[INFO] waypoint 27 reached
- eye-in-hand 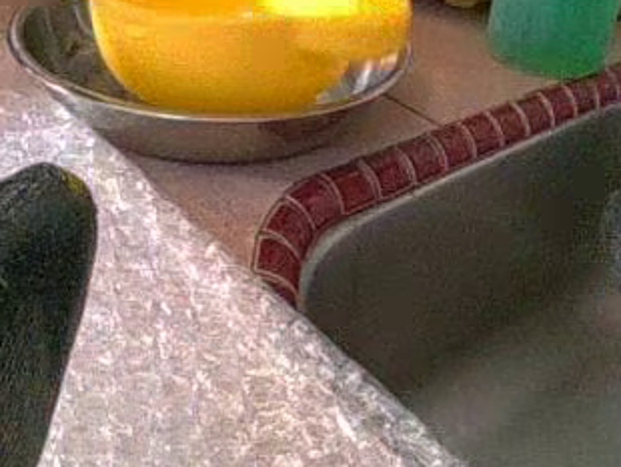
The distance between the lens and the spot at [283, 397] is 7 in.
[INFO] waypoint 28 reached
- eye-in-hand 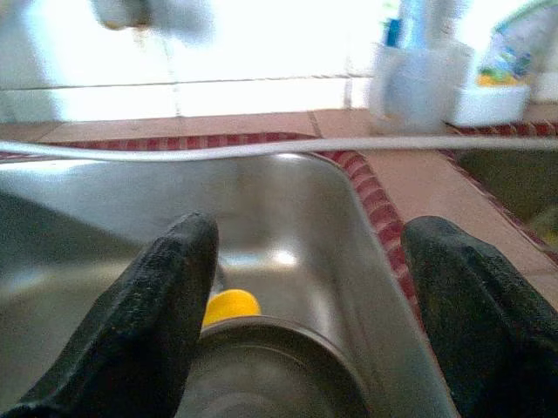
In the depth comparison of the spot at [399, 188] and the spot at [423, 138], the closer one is the spot at [399, 188].
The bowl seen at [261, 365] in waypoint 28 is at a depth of 9 in.
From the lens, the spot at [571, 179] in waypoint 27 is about 16 in away.
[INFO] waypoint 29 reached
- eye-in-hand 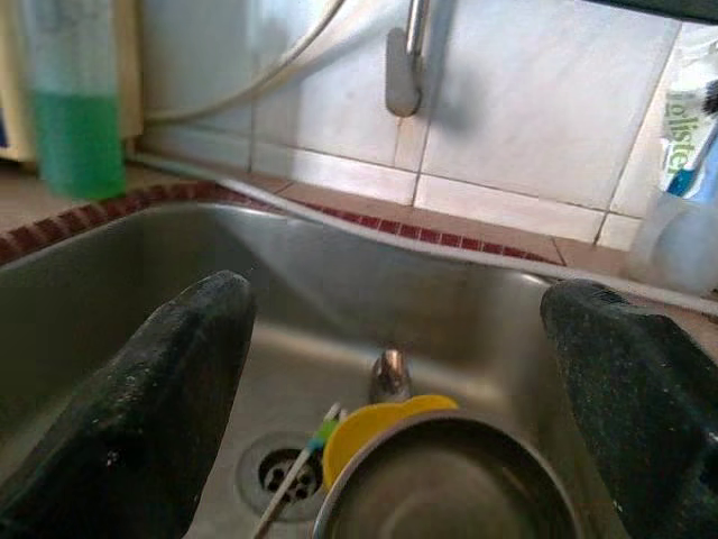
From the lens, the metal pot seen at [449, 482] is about 11 in away.
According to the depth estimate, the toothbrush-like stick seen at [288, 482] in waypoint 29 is 14 in from the camera.
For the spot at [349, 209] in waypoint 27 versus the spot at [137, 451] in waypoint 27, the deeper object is the spot at [349, 209] in waypoint 27.
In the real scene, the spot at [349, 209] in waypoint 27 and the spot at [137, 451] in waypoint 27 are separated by 6 in, point to point.
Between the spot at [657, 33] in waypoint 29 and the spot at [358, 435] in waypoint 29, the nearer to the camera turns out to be the spot at [358, 435] in waypoint 29.
